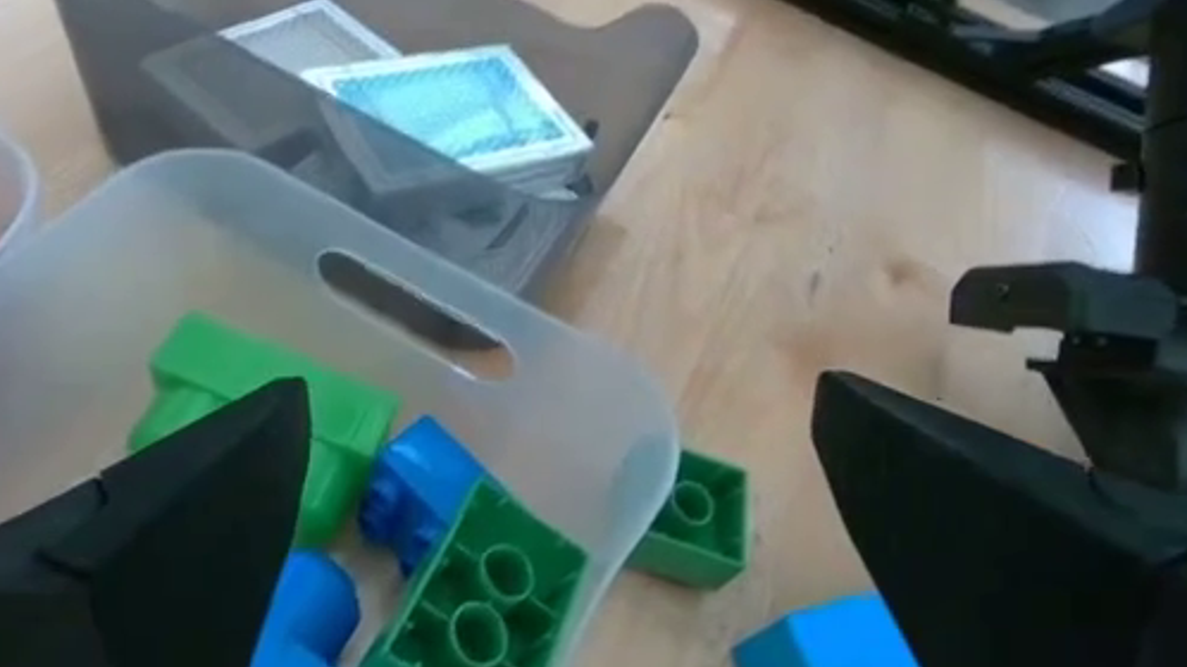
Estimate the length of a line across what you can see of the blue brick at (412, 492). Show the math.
Actual size ≈ 3.6 cm
Edges: (371, 541), (458, 440)
Size in pixels = √((458 − 371)² + (541 − 440)²) = 133 px
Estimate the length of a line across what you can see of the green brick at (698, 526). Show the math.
Actual size ≈ 3.7 cm
Edges: (680, 582), (720, 462)
Size in pixels = √((720 − 680)² + (582 − 462)²) = 126 px
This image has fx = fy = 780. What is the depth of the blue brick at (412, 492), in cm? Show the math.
Distance from the camera = focal length × actual size / size in pixels = 780 × 3.6 / 133 = 21.1 cm
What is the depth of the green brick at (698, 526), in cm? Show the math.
Distance from the camera = focal length × actual size / size in pixels = 780 × 3.7 / 126 = 22.9 cm
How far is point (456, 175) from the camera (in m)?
0.208
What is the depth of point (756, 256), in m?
0.334
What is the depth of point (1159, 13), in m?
0.268
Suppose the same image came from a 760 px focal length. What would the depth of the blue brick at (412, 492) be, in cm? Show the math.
Distance from the camera = focal length × actual size / size in pixels = 760 × 3.6 / 133 = 20.6 cm
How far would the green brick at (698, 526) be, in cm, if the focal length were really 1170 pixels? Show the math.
Distance from the camera = focal length × actual size / size in pixels = 1170 × 3.7 / 126 = 34.4 cm
